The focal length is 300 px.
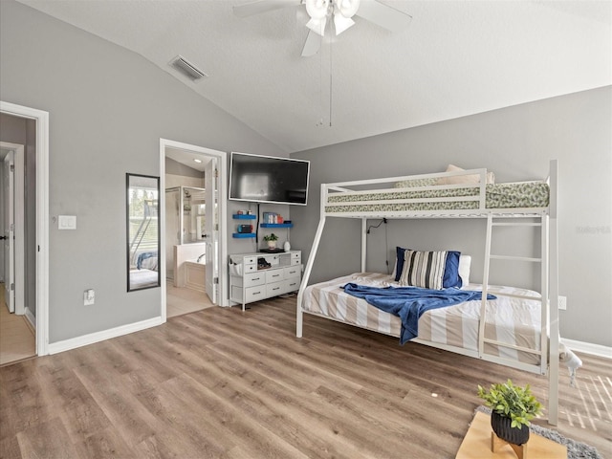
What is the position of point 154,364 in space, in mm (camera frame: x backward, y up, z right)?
(-2578, -1178, -1320)

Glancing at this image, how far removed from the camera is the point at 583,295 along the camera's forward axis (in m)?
2.87

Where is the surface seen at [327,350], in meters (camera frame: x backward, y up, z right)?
(-2.88, -1.18, 0.21)

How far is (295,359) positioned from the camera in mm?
2688

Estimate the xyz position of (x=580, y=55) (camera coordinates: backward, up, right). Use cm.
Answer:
(-251, 147, 233)

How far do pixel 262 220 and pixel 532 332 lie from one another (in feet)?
12.4

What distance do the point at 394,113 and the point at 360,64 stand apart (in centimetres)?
89

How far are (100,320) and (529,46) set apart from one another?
15.8 ft

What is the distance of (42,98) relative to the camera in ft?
9.03

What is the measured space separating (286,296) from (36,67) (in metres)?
3.99

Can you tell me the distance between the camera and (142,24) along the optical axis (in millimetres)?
2928

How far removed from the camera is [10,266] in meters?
4.02

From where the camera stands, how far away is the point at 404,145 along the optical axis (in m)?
3.99

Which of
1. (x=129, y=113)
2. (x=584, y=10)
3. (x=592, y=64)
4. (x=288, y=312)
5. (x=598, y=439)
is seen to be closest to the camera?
(x=598, y=439)

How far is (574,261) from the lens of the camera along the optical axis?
290cm

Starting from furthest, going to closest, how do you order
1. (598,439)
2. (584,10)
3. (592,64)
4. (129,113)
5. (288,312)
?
(288,312)
(129,113)
(592,64)
(584,10)
(598,439)

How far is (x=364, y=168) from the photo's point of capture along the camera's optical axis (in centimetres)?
439

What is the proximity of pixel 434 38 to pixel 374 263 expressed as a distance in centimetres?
273

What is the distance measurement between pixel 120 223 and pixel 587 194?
479cm

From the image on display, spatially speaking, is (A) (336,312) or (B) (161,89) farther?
(B) (161,89)

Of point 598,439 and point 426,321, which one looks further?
point 426,321

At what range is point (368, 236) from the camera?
4.31 m

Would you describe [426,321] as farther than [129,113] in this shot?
No
